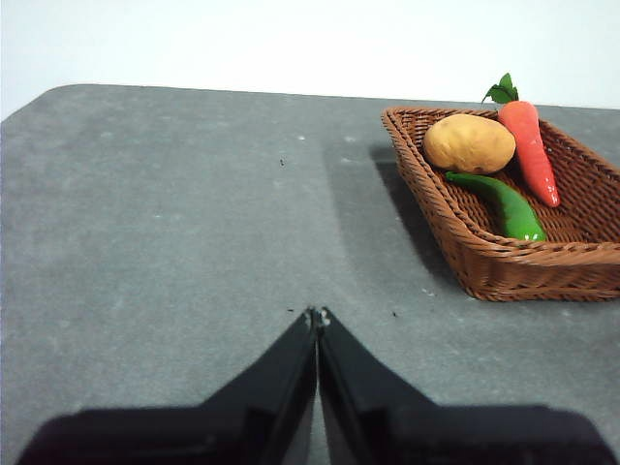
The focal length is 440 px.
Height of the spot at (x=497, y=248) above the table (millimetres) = 64
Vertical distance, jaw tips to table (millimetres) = 116
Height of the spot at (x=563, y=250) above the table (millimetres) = 65
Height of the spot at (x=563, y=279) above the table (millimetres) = 28
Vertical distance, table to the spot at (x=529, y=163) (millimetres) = 42
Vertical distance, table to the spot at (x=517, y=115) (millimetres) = 73
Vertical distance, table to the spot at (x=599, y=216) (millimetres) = 30
